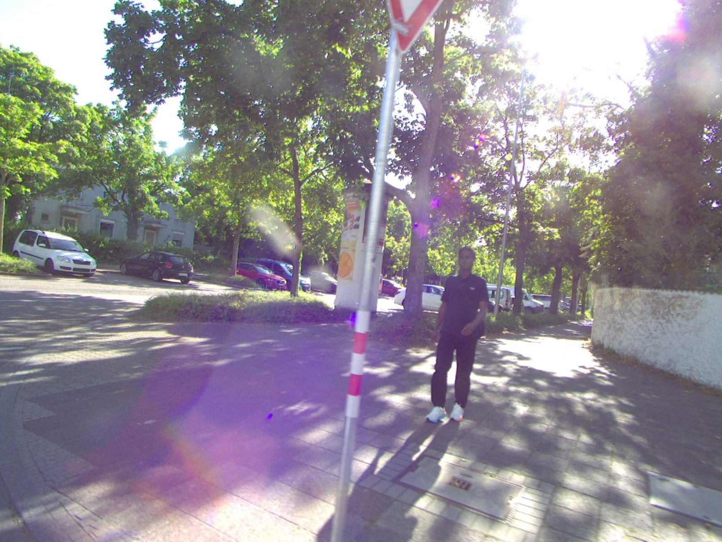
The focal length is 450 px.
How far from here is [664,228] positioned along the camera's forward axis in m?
10.1

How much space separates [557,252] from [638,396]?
64.8ft

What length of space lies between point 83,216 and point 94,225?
40.3 inches

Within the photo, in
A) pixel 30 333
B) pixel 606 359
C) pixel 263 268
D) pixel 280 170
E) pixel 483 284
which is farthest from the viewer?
pixel 263 268

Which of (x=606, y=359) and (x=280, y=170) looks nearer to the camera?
(x=606, y=359)

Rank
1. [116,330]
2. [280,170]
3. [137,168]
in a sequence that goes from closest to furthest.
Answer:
[116,330], [280,170], [137,168]

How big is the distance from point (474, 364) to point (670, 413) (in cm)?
316

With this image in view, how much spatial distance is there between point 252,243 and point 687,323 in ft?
161

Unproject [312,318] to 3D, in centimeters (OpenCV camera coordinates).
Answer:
(-124, 117, 1133)

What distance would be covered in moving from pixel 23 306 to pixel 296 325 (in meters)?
5.48

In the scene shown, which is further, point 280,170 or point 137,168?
point 137,168

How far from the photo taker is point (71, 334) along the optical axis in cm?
740

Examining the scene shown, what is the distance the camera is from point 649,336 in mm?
8903

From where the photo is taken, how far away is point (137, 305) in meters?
11.8

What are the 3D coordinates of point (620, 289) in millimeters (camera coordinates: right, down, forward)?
(7405, 497, 12485)

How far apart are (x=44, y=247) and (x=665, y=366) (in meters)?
21.1

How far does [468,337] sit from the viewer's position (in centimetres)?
436

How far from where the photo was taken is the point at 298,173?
49.5 ft

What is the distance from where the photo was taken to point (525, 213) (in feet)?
56.4

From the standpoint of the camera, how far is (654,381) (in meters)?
7.45

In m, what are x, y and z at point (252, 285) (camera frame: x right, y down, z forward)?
(-6.36, 0.83, 26.28)

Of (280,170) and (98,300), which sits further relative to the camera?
(280,170)

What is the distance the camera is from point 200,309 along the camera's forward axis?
979 cm
